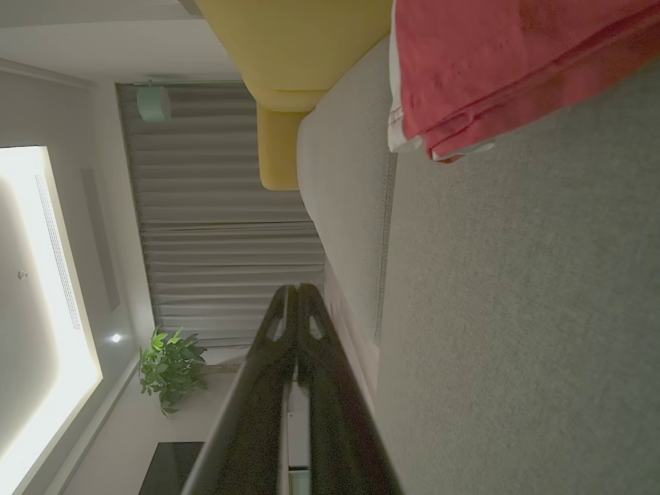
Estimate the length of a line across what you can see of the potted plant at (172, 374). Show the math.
Actual span ≈ 70.9 cm
Opposite edges: (171, 337), (174, 413)
Span in pixels = √((174 - 171)² + (413 - 337)²) = 76 px
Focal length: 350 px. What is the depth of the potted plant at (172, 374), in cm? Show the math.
Distance = focal length · actual span / span in pixels = 350 · 70.9 / 76 = 326.5 cm
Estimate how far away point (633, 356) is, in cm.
11.7
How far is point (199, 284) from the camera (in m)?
4.055
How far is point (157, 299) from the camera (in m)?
4.072
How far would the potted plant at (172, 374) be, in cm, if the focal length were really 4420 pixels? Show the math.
Distance = focal length · actual span / span in pixels = 4420 · 70.9 / 76 = 4123.4 cm
